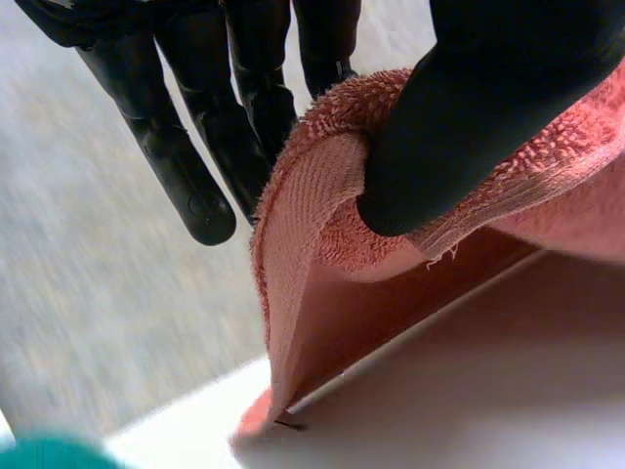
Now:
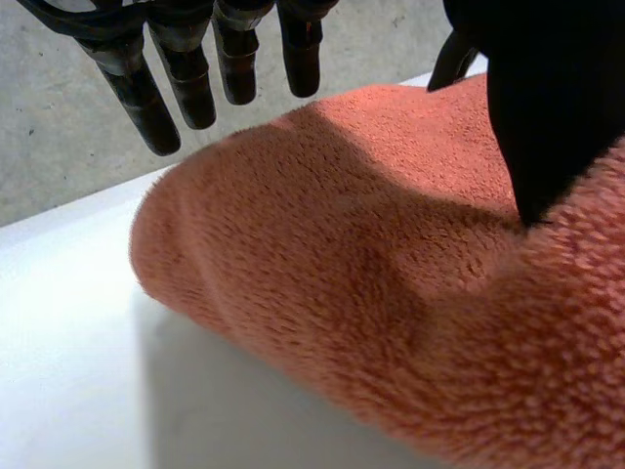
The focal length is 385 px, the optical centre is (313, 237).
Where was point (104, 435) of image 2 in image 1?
out of view
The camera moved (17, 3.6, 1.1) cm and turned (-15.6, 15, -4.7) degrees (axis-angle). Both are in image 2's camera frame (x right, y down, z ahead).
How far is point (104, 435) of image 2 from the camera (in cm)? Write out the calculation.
Same point in image 1: out of view, so can't triangulate
Estimated depth ≈ 17.6 cm
